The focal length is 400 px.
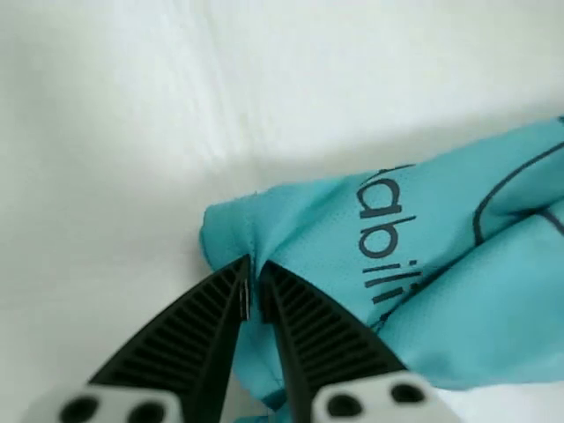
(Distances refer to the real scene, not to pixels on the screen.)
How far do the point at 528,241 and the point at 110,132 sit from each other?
0.568 ft

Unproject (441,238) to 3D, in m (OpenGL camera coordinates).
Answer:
(0.060, -0.010, -0.151)

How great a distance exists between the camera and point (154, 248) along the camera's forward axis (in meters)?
0.183

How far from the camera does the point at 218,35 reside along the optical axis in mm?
160

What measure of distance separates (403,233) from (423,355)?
0.046m

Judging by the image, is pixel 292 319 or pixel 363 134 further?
pixel 363 134

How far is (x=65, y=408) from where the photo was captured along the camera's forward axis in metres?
0.071

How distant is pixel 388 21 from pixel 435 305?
0.106m

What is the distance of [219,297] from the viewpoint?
0.112 meters

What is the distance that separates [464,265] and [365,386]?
0.289 ft

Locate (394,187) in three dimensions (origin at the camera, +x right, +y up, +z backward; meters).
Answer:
(0.042, 0.009, -0.146)

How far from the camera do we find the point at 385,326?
15.5cm

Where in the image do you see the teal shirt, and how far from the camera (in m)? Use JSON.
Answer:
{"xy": [414, 256], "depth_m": 0.151}

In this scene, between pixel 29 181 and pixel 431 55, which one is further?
pixel 29 181

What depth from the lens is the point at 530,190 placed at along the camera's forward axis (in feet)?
0.473

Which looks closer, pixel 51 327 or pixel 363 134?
pixel 363 134

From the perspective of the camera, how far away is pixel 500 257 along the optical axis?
14.4 centimetres

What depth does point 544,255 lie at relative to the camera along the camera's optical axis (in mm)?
142
